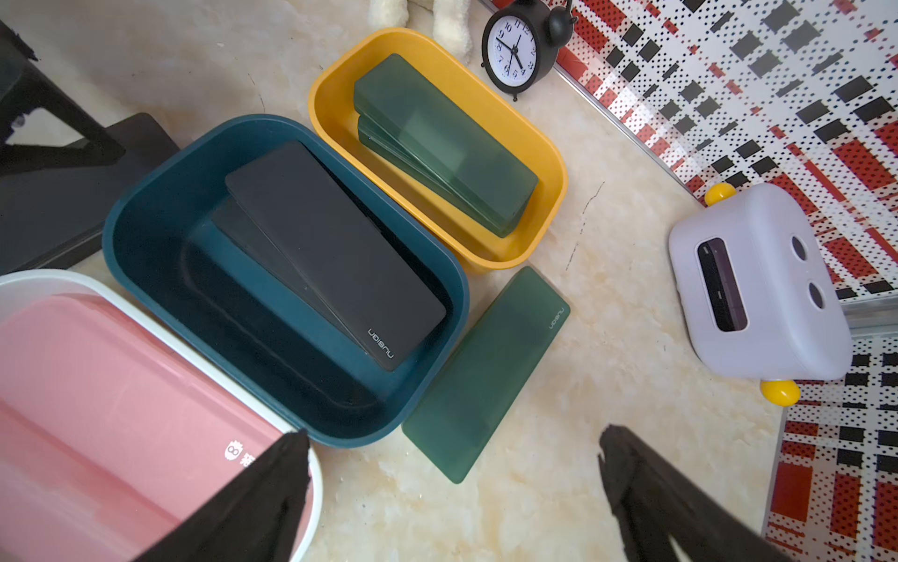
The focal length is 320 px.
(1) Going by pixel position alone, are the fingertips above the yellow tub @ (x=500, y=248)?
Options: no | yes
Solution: no
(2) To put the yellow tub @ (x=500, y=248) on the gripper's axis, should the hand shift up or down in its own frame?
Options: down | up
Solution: down
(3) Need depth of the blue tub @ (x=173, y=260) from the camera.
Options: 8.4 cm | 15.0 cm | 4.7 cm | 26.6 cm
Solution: 26.6 cm
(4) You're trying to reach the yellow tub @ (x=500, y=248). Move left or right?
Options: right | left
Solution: right
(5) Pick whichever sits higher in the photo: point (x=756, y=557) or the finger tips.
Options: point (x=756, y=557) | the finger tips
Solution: the finger tips
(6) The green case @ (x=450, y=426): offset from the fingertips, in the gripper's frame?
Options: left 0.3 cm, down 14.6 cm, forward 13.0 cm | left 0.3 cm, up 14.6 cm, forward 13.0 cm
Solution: left 0.3 cm, down 14.6 cm, forward 13.0 cm
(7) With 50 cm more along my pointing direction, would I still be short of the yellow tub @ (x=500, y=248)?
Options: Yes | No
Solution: No
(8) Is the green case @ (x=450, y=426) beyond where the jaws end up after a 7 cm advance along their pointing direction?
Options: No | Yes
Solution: Yes
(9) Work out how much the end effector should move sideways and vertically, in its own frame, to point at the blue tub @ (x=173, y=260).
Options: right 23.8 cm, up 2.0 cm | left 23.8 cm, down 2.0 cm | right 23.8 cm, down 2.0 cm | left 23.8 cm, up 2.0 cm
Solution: left 23.8 cm, down 2.0 cm
